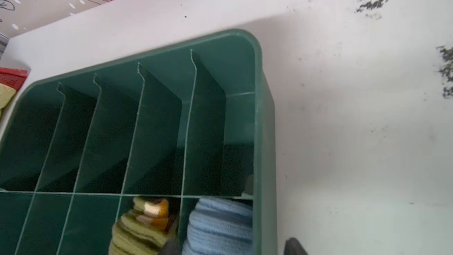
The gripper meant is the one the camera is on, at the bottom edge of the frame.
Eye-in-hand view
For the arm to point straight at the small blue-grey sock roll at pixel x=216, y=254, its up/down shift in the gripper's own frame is 1.7 inches down.
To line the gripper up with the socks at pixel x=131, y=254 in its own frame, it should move 2.5 inches left and 2.1 inches down.
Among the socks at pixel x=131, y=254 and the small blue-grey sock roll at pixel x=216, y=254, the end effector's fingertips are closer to the small blue-grey sock roll.
